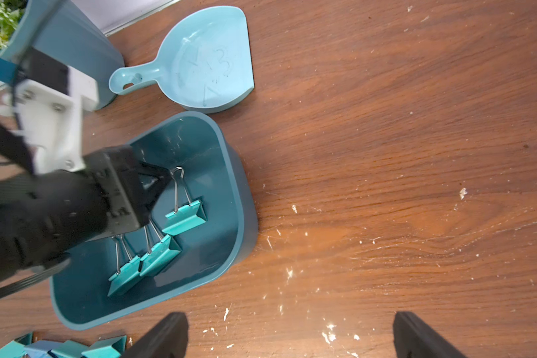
Seen from the camera, does reaching the light blue dustpan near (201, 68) from its left put the hand between the teal binder clip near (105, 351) and the light blue dustpan? Return JSON.
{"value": "yes"}
Suppose the image is a map with north at the bottom. Is the light blue dustpan north of the teal binder clip? Return JSON.
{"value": "no"}
From which side should air be blown at the teal binder clip to move it away from the photo's middle, right or left? Return JSON.
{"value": "right"}
Which of the light blue dustpan or the teal binder clip sits with a smaller gap to the image's lower border? Return JSON.
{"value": "the teal binder clip"}
